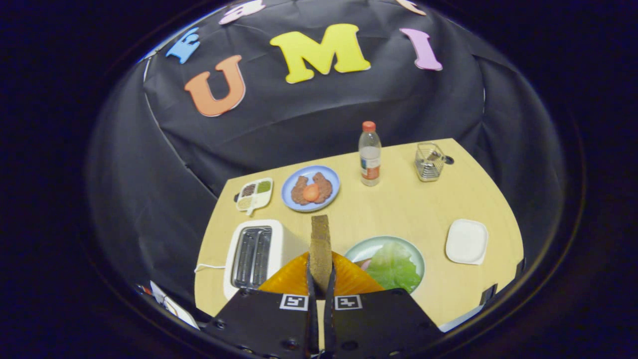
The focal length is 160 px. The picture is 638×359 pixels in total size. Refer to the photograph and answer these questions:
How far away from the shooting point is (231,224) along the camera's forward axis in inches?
19.46

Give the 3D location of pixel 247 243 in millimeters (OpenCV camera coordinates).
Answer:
(-144, 132, 261)

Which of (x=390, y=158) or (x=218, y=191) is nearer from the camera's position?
(x=390, y=158)

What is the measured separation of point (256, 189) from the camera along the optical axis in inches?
22.65

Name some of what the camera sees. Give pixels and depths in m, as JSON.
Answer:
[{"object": "round green plate", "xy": [364, 248], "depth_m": 0.345}, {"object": "pale green lettuce leaf", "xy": [393, 267], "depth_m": 0.278}, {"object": "white two-slot toaster", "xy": [254, 254], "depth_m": 0.242}]

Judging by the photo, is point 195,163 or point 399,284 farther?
point 195,163

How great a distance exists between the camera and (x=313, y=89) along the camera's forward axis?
557 millimetres

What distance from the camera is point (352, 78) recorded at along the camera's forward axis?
51.9 cm

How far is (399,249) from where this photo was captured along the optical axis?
0.318m

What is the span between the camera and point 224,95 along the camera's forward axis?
1.621ft

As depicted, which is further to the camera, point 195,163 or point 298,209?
point 195,163

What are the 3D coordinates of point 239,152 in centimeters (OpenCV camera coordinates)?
(-41.8, -17.0, 70.8)

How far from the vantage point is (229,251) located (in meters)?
0.248

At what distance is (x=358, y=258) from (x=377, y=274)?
71 mm

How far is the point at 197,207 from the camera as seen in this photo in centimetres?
70.0

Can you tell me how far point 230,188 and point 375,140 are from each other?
2.152ft

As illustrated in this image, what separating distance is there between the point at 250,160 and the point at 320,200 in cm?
49.0

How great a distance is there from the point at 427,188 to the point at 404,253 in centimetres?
26.0
